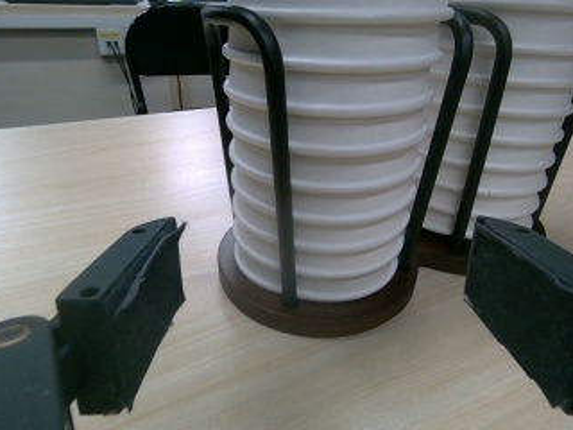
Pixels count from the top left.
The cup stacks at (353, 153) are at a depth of fourteen centimetres.
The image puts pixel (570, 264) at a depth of seven centimetres.
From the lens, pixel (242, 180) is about seventeen centimetres away.
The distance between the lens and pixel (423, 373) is sixteen centimetres.
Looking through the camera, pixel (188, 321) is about eighteen centimetres away.
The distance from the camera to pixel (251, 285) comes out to nineteen centimetres.
